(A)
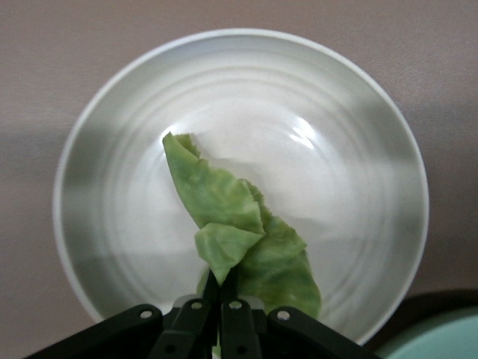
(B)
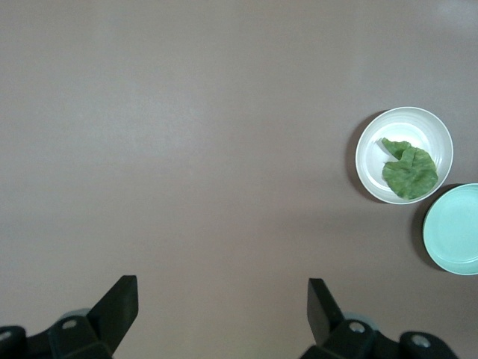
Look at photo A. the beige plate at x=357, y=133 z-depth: 16 cm
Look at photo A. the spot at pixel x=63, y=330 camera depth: 20 cm
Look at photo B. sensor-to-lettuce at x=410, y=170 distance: 60 cm
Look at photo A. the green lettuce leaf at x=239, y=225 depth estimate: 15 cm
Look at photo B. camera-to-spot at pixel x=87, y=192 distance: 62 cm
